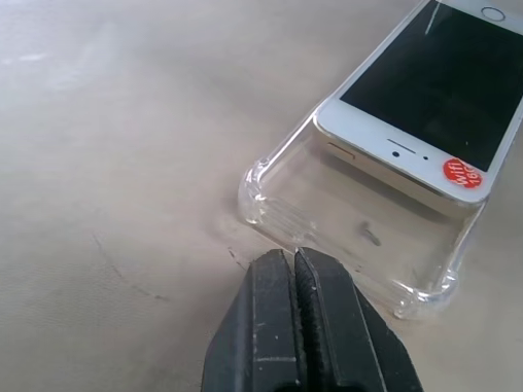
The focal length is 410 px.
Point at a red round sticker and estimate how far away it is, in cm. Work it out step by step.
Position in the image: (461, 174)
Endpoints: (445, 164), (480, 184)
Apparent span = √((480 - 445)² + (184 - 164)²) = 40 px
Actual span ≈ 1.0 cm
Distance = focal length × actual span / apparent span = 410 × 1.0 / 40 = 10.2 cm
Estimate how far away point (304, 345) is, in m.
0.07
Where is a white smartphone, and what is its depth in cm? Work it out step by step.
Position in the image: (426, 115)
Endpoints: (366, 61), (517, 129)
Apparent span = √((517 - 366)² + (129 - 61)²) = 166 px
Actual span ≈ 5.2 cm
Distance = focal length × actual span / apparent span = 410 × 5.2 / 166 = 12.8 cm
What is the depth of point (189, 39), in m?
0.15
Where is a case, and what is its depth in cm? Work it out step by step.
Position in the image: (303, 196)
Endpoints: (259, 160), (457, 269)
Apparent span = √((457 - 259)² + (269 - 160)²) = 226 px
Actual span ≈ 6.5 cm
Distance = focal length × actual span / apparent span = 410 × 6.5 / 226 = 11.8 cm
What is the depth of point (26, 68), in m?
0.13
